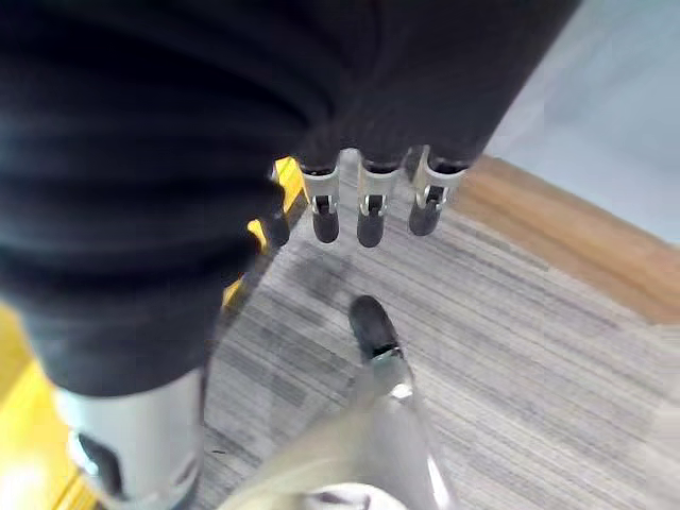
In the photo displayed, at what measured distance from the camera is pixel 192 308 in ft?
0.226

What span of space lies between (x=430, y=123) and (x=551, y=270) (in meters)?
0.648

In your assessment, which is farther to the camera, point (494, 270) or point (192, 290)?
point (494, 270)

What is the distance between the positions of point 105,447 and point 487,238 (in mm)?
665

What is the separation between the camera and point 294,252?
61.8 cm

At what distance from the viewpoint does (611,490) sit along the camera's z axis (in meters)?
0.528

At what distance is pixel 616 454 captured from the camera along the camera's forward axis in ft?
1.768

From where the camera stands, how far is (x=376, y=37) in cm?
6.3

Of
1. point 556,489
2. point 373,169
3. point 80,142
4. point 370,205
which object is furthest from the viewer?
point 556,489

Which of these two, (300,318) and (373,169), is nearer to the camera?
(373,169)

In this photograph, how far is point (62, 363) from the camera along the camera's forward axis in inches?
2.48

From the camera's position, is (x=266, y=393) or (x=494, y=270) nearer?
(x=266, y=393)

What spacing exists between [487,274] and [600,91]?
331mm

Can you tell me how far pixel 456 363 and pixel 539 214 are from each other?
0.921ft

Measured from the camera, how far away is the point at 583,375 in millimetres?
568

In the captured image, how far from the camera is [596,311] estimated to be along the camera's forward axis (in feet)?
1.939

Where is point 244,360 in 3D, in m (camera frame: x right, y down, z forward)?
(-0.136, 0.154, 0.577)

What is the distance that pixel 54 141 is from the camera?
1.88 inches

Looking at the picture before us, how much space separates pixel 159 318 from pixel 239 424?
56.6 cm

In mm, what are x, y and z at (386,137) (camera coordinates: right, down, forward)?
(19, -41, 102)

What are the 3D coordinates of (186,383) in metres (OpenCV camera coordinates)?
(-0.032, 0.026, 0.077)

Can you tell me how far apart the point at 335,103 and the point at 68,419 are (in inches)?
3.51

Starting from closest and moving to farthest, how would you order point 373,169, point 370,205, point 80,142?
1. point 80,142
2. point 373,169
3. point 370,205
